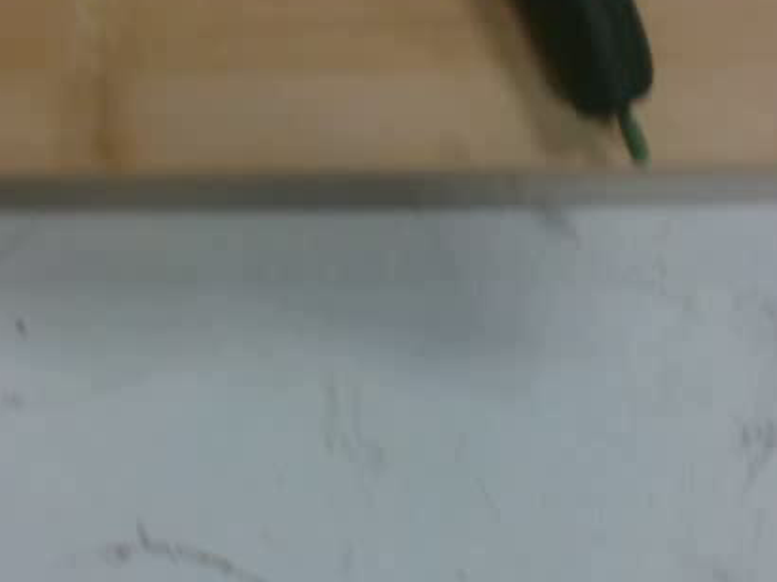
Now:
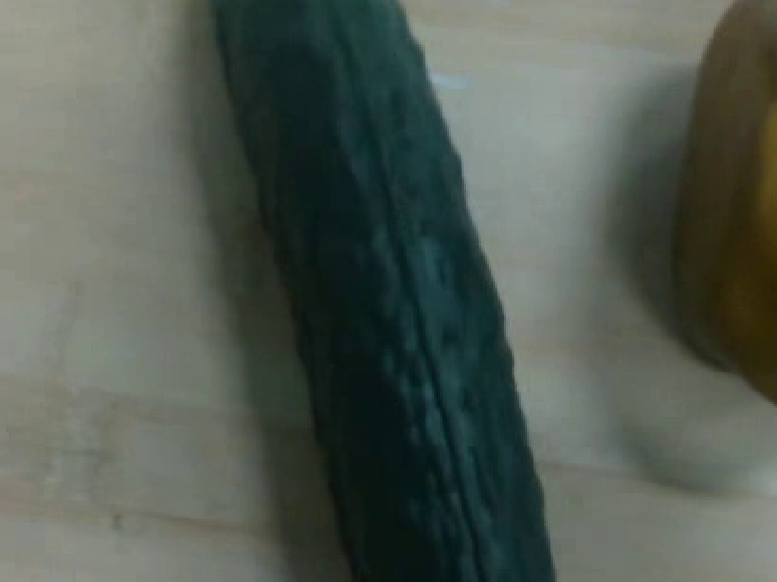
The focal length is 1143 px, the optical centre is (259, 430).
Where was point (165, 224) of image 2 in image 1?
out of view
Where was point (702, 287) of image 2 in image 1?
out of view
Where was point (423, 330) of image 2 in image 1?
out of view
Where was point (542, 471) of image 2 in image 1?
out of view
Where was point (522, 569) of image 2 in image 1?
out of view
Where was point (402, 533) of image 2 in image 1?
out of view
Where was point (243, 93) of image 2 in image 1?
out of view
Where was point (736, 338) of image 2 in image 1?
out of view
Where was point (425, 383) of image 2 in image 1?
out of view
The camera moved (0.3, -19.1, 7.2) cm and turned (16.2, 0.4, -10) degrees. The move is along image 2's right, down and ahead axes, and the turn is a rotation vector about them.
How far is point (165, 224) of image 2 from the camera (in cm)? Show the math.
In image 1: out of view, so can't triangulate
Depth by eye ≈ 24.2 cm
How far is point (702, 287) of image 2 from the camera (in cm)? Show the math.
In image 1: out of view, so can't triangulate
Depth by eye ≈ 20.9 cm
